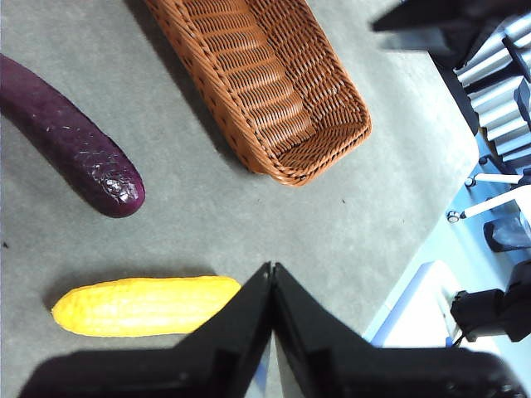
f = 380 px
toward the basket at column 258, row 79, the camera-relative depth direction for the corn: farther
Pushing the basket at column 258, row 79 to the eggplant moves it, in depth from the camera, closer
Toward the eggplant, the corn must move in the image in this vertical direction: up.
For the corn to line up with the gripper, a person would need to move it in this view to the right.
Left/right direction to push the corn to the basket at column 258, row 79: right.
